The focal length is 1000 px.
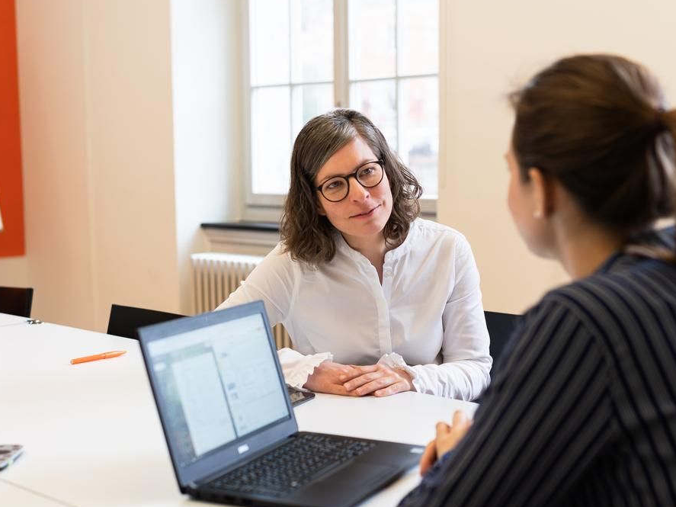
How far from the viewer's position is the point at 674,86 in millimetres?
3165

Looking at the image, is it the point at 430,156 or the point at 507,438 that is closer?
the point at 507,438

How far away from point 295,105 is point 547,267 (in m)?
1.80

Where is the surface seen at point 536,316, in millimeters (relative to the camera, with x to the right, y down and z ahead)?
(217, 68, 1081)

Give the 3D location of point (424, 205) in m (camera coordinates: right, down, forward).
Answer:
(0.36, -0.20, 4.19)

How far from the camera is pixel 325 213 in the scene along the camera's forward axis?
2.43 m

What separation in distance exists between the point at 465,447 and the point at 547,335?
0.16 metres

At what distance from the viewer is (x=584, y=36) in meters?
3.37

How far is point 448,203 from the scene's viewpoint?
3.84m

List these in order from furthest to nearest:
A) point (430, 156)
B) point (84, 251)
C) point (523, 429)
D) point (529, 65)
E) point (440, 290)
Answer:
1. point (84, 251)
2. point (430, 156)
3. point (529, 65)
4. point (440, 290)
5. point (523, 429)

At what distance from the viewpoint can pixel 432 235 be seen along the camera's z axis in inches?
98.9

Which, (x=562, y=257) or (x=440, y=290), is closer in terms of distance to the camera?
(x=562, y=257)

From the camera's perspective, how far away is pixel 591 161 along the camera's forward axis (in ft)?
3.62

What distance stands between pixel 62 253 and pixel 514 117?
4813 millimetres

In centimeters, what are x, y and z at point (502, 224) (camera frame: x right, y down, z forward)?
(60, -11, 365)

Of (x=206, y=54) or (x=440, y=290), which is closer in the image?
(x=440, y=290)

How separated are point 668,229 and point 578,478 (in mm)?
319

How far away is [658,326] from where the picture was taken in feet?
3.39

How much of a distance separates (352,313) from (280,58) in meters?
2.72

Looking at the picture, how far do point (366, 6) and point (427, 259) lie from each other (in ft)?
7.61

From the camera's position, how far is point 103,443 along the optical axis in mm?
1826

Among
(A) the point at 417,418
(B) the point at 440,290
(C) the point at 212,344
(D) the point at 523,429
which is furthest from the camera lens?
(B) the point at 440,290

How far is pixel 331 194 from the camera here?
236cm
